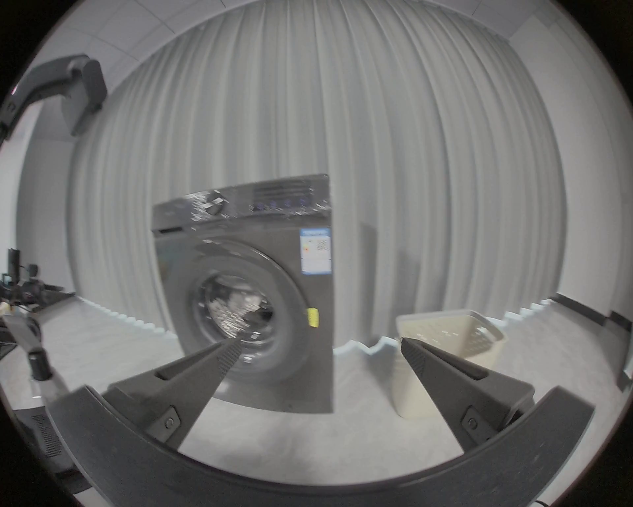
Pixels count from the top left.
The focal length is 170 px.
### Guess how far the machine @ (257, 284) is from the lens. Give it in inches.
17.1 inches.

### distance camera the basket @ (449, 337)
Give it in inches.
22.9 inches.

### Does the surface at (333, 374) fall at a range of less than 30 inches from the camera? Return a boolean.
True

